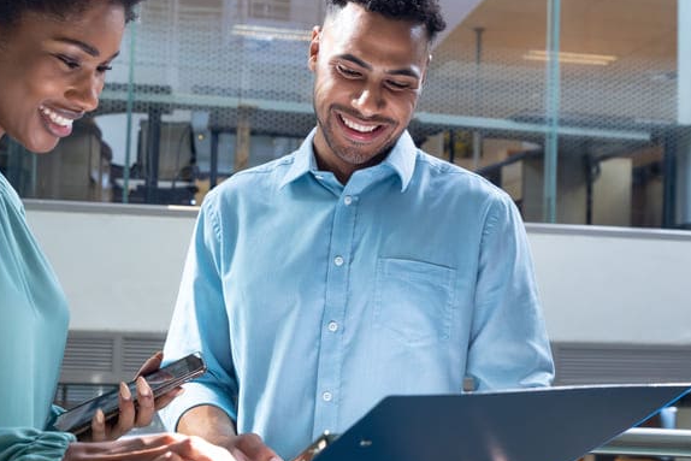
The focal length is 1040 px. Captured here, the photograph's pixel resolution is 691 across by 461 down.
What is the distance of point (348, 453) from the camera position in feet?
2.39

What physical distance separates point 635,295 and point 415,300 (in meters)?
5.38

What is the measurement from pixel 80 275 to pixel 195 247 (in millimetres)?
4623

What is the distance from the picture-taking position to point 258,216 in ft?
4.53

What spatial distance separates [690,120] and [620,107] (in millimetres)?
457

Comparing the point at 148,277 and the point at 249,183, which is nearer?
the point at 249,183

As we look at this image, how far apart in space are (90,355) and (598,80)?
11.7ft

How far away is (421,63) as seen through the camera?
1.39 meters

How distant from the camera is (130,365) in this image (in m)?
5.91

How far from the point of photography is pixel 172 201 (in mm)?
6039

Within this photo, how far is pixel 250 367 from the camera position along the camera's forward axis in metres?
1.30

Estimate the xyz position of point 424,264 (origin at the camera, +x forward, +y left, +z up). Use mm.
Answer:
(1304, -98, -42)

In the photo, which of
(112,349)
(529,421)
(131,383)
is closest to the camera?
(529,421)

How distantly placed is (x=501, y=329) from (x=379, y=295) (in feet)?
0.51

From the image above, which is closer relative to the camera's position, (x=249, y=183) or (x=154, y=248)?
(x=249, y=183)

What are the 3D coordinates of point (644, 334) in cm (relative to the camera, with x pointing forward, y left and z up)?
(638, -183, -63)

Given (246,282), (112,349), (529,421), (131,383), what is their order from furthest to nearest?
(112,349) → (246,282) → (131,383) → (529,421)

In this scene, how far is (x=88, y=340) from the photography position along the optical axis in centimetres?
582

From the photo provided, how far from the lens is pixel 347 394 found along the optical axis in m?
1.26

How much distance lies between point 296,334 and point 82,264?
4786mm

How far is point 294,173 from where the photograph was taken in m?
1.38

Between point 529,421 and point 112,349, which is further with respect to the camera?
point 112,349

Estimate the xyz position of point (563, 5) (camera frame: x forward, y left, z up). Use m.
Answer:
(6.61, -1.38, 1.42)
